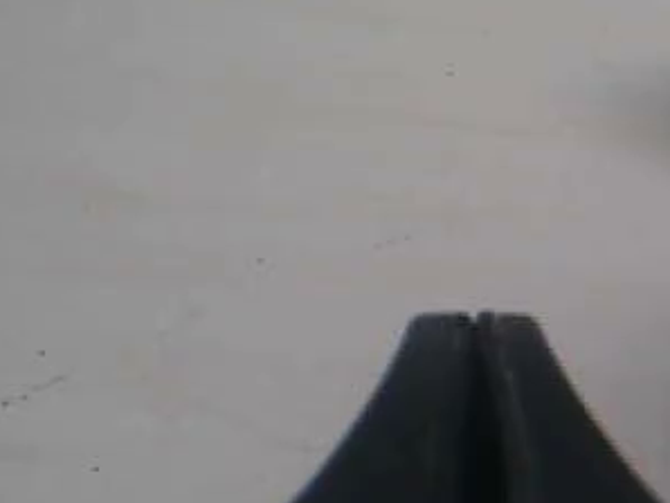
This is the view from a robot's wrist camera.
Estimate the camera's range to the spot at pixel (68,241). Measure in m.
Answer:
Around 0.384 m.
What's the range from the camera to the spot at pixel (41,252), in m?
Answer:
Around 0.380 m.
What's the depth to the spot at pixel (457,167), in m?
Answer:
Around 0.413 m.
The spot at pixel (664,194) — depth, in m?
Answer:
Around 0.401 m.
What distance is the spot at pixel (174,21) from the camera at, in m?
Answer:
Around 0.484 m.
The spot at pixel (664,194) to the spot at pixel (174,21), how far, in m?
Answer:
Around 0.224 m.
